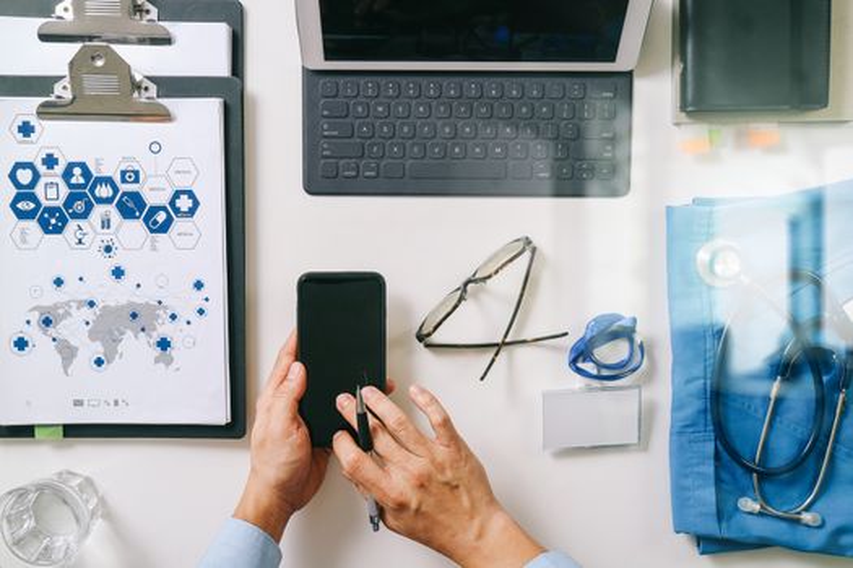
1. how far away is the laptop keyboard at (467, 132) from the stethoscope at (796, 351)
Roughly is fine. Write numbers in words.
thirty-five centimetres
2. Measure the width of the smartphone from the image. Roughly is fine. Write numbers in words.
eight centimetres
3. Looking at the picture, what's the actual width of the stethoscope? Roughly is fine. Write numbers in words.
thirteen centimetres
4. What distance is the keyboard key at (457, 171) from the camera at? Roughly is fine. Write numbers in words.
eighty-nine centimetres
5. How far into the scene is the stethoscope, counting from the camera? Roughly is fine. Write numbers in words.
eighty-seven centimetres
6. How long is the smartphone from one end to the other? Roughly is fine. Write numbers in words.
sixteen centimetres
